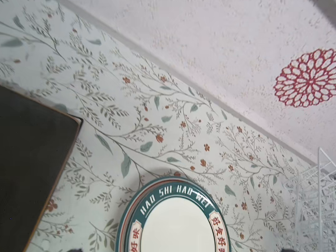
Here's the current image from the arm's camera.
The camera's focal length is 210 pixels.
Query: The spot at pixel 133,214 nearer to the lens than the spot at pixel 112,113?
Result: Yes.
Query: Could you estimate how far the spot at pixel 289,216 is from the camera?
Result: About 48.9 cm.
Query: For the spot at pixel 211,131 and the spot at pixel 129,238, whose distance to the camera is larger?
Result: The spot at pixel 211,131.
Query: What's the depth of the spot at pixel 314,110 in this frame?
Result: About 57.8 cm.
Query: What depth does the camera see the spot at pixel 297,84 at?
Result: About 52.7 cm.
